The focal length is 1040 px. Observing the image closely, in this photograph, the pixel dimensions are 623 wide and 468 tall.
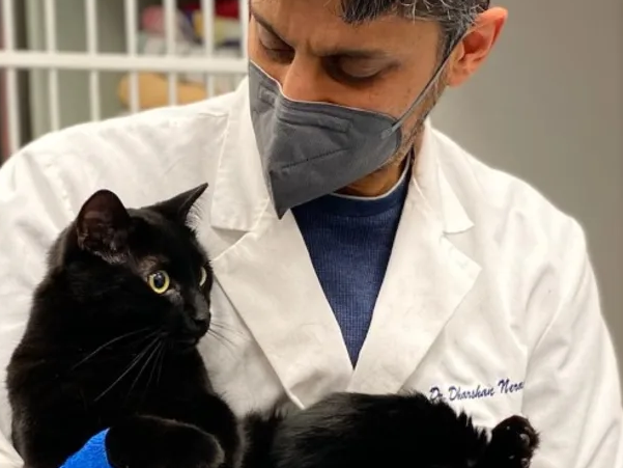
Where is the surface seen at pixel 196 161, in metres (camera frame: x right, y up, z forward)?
(-0.12, 0.07, 1.05)

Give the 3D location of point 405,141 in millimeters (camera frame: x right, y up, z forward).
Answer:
(85, 83, 975)

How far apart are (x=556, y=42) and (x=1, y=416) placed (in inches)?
49.7

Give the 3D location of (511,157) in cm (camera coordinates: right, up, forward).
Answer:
(32, 12, 171)

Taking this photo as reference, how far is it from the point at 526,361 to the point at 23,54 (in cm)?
74

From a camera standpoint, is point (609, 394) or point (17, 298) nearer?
point (17, 298)

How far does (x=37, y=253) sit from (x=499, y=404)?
46cm

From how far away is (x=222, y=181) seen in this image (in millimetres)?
1012

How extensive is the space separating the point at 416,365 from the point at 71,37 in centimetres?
98

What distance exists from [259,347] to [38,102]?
803mm

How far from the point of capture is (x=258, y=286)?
963mm

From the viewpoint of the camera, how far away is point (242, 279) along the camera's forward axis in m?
0.97

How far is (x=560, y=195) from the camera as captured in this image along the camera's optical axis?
72.7 inches

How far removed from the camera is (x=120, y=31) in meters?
1.78

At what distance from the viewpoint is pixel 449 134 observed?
62.7 inches

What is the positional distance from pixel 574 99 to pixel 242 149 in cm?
101

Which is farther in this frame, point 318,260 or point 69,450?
point 318,260

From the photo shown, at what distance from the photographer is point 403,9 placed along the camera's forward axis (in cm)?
88

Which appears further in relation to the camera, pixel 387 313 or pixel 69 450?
pixel 387 313

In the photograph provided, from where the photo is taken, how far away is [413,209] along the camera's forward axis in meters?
1.04

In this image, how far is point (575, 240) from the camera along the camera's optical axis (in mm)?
1157
